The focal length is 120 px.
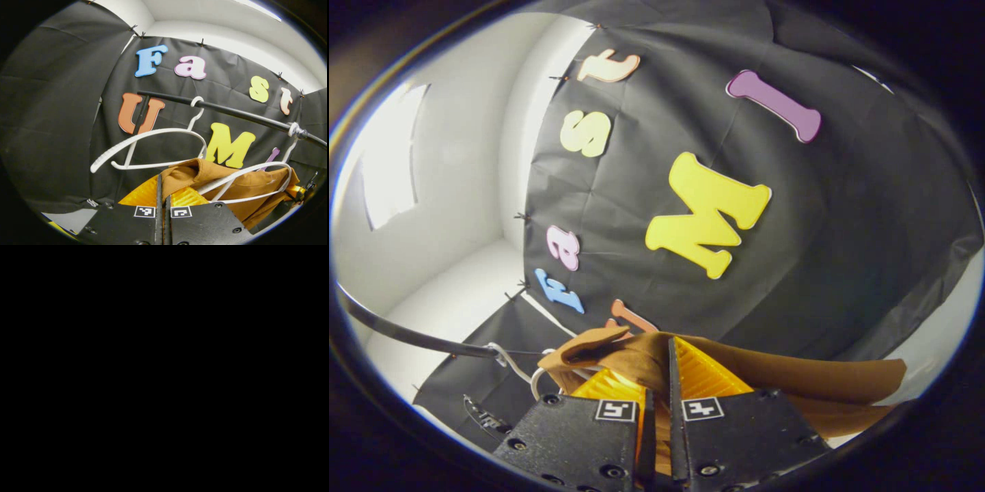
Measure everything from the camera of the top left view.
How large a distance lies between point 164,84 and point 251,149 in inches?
30.01

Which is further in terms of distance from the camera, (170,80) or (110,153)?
(170,80)

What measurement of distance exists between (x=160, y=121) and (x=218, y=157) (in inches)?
17.15

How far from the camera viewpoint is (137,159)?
2.376ft

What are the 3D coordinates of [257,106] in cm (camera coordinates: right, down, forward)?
(63.1, -12.8, 59.4)

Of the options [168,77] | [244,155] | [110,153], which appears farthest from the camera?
[168,77]

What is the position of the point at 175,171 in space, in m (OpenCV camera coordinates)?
(0.014, 0.067, 0.129)

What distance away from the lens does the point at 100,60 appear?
0.65 meters

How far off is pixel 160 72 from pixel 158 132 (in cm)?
71.5

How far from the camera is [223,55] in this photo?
67.6cm

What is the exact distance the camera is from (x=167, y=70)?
0.75 meters

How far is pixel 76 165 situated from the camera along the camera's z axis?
64.9 cm

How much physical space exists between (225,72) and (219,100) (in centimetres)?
25.8

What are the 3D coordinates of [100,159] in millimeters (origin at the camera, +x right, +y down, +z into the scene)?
(-77, 51, 123)

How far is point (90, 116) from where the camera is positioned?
72.0cm

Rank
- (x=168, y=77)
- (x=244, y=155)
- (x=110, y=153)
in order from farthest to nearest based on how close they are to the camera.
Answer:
(x=168, y=77)
(x=244, y=155)
(x=110, y=153)

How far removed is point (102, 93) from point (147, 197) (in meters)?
0.88

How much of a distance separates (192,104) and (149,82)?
0.61m

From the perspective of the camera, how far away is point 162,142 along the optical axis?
69.7 centimetres

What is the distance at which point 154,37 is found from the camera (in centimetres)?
79.8

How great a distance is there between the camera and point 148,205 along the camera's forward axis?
7.4cm
